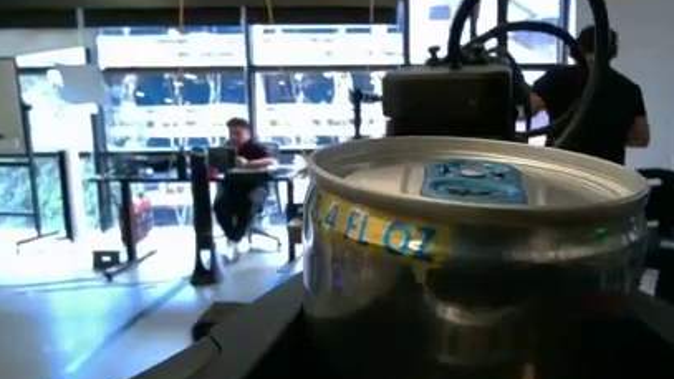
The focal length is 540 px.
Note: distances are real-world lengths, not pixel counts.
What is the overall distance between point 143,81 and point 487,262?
5.093m

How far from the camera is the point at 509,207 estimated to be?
0.065 meters

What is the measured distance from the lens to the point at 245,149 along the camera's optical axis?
4.421 metres

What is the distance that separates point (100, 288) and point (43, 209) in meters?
1.289

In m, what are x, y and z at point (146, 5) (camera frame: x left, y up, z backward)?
(1.566, 1.528, -4.699)

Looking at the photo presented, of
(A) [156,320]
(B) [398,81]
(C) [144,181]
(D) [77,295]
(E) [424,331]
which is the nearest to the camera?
(E) [424,331]

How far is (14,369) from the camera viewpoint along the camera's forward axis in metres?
2.755

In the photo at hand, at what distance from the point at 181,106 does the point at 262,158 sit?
3.079 ft

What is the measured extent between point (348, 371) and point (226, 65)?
4855 mm

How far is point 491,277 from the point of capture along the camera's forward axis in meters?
0.065

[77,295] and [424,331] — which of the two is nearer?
[424,331]

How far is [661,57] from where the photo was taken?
3.901 metres

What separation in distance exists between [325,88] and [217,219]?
1.416m

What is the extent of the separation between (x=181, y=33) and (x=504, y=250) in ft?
16.438

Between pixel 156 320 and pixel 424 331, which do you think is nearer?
pixel 424 331

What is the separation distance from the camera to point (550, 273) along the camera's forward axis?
0.214 feet

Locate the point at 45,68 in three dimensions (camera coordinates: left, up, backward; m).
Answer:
(2.314, 0.965, -4.598)

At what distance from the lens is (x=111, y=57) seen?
4.789 metres

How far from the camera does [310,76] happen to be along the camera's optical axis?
464.9 cm

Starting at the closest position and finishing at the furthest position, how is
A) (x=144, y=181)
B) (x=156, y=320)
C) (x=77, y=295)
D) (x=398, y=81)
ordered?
1. (x=398, y=81)
2. (x=156, y=320)
3. (x=77, y=295)
4. (x=144, y=181)

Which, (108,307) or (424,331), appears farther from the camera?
(108,307)

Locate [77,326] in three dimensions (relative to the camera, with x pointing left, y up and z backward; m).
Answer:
(1.489, -0.797, -3.262)

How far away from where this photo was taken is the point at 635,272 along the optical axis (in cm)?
7.2
